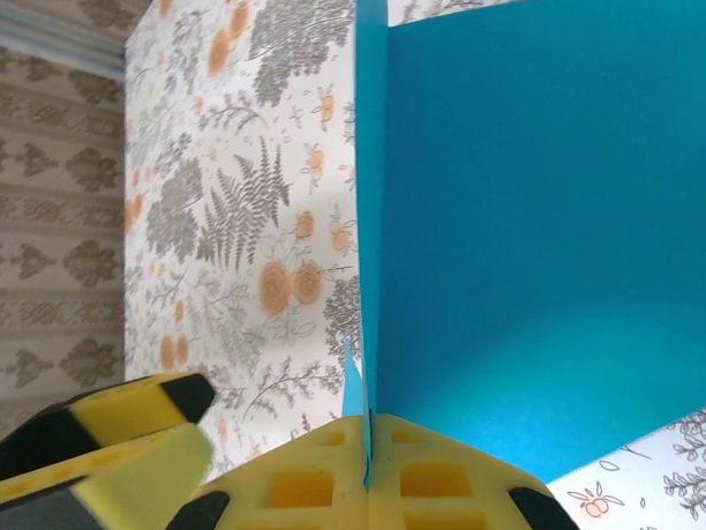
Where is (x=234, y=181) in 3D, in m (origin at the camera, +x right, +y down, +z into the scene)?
(-0.100, -0.070, 0.383)

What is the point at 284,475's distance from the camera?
70mm

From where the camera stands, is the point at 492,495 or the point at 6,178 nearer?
the point at 492,495

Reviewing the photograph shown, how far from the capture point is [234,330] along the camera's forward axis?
37.4cm

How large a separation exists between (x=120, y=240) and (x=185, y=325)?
323 millimetres

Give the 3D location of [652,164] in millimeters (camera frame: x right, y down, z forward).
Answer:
(102, -34, 150)

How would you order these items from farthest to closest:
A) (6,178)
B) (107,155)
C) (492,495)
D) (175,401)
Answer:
(107,155)
(6,178)
(175,401)
(492,495)

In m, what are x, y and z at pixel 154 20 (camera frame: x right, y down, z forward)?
(-0.246, -0.302, 0.556)

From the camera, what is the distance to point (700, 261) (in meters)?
0.141

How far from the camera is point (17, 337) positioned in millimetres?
591

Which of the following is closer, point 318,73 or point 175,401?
point 175,401

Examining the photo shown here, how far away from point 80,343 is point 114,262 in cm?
12.5

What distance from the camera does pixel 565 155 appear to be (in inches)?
6.60

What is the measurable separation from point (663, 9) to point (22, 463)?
11.89 inches

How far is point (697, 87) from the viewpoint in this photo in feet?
0.468

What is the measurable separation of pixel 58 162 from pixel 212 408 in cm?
47.8

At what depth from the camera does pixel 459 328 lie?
0.180 metres

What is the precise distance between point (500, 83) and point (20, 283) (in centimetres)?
66.1

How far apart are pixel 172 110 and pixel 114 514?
18.27 inches

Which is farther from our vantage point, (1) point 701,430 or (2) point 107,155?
(2) point 107,155

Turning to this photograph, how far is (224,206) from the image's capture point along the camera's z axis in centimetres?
39.6

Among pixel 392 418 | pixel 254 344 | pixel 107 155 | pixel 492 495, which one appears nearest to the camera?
pixel 492 495

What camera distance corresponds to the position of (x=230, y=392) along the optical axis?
37.7cm
